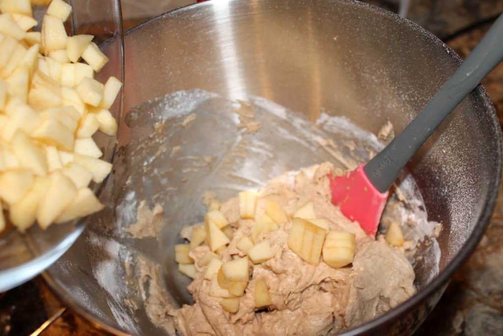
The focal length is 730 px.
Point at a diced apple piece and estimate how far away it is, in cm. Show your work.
Pixel: (28, 205)
Endpoints: (15, 226), (45, 177)
Apparent size = √((45 − 15)² + (226 − 177)²) = 57 px
Physical size ≈ 2.7 cm
Distance = focal length × physical size / apparent size = 730 × 2.7 / 57 = 34.6 cm
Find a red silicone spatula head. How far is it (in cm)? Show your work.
Pixel: (358, 198)
Endpoints: (342, 176), (377, 225)
Apparent size = √((377 − 342)² + (225 − 176)²) = 60 px
Physical size ≈ 3.9 cm
Distance = focal length × physical size / apparent size = 730 × 3.9 / 60 = 47.5 cm
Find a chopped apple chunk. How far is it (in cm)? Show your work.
Pixel: (56, 198)
Endpoints: (41, 227), (67, 177)
Apparent size = √((67 − 41)² + (227 − 177)²) = 56 px
Physical size ≈ 2.7 cm
Distance = focal length × physical size / apparent size = 730 × 2.7 / 56 = 35.2 cm
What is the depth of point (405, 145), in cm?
42.6
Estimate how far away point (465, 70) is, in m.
0.385
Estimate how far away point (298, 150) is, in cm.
54.2
